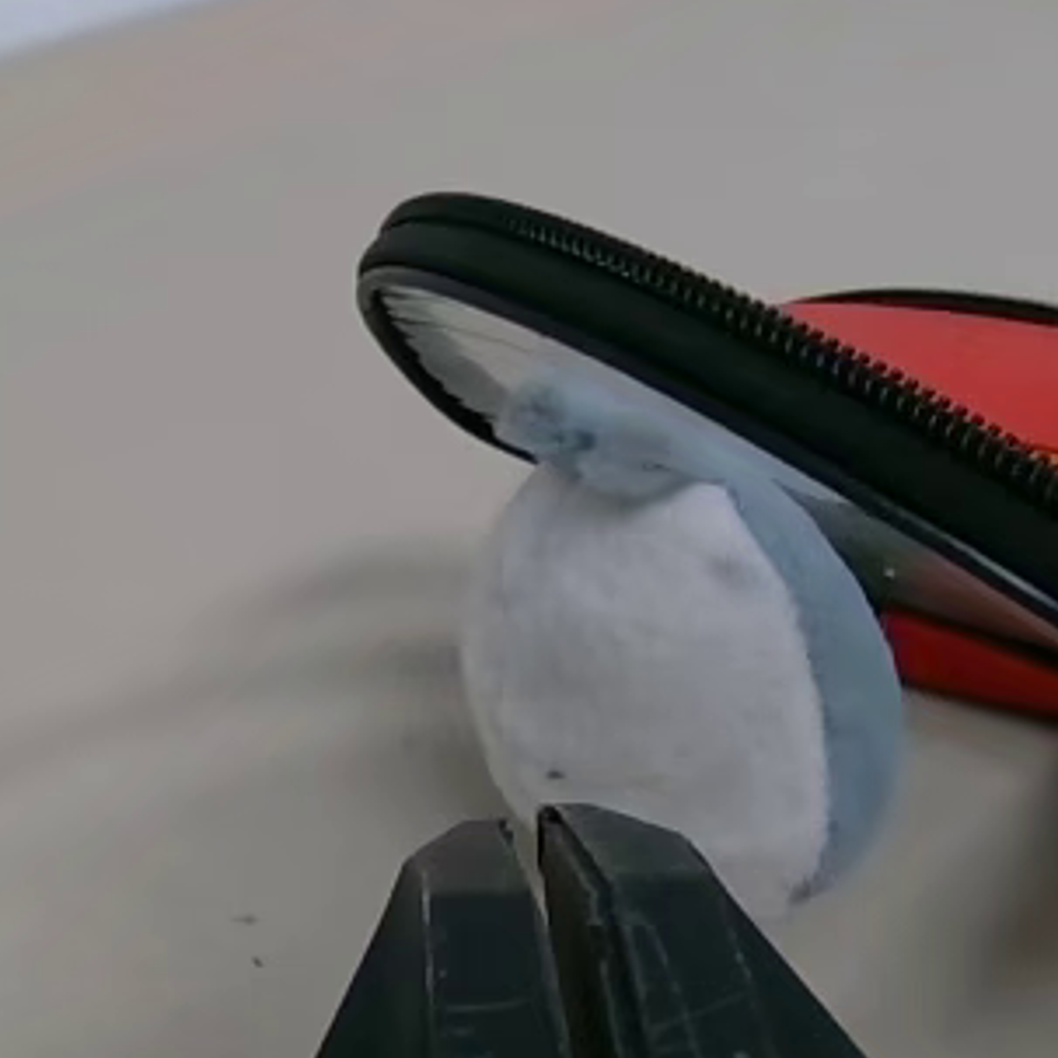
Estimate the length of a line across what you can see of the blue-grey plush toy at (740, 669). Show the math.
Actual size ≈ 5.3 cm
Edges: (482, 560), (900, 737)
Apparent size = √((900 - 482)² + (737 - 560)²) = 454 px
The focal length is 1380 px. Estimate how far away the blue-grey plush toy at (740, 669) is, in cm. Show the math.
Depth = focal length · actual size / apparent size = 1380 · 5.3 / 454 = 16.1 cm
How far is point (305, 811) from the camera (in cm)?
20.6
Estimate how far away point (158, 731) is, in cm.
22.1
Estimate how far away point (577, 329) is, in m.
0.120
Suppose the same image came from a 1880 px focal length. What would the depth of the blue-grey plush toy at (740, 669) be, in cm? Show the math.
Depth = focal length · actual size / apparent size = 1880 · 5.3 / 454 = 21.9 cm
